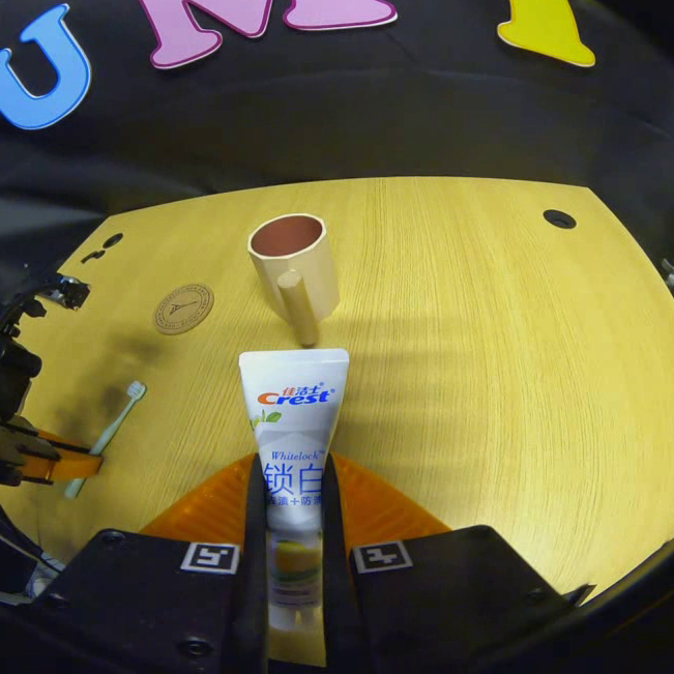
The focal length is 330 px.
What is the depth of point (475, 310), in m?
0.293
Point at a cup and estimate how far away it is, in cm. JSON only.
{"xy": [290, 240], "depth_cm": 33.9}
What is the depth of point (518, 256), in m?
0.326
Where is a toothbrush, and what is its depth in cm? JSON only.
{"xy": [138, 387], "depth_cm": 32.6}
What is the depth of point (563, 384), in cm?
20.9
